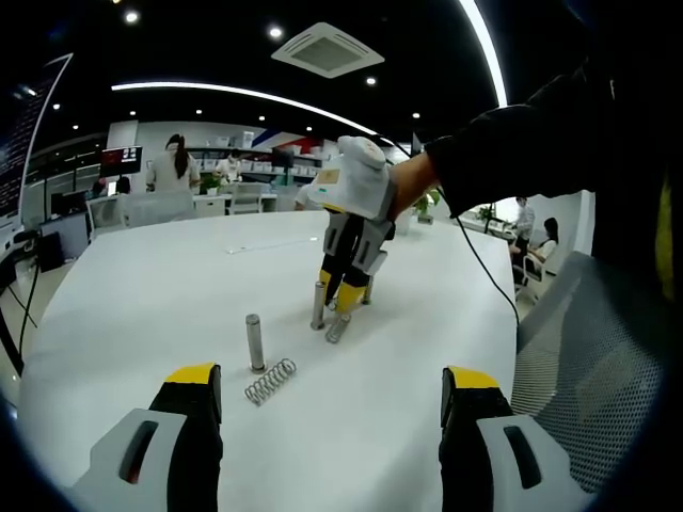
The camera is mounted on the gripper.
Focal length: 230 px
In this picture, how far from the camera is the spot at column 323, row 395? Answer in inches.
6.6
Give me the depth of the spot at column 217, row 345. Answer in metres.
0.205
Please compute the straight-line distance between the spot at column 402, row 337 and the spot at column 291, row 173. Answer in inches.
244.9
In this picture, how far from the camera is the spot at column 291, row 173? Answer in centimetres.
576.0
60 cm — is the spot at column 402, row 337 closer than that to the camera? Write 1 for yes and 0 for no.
1
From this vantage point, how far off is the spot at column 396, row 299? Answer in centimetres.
35.6
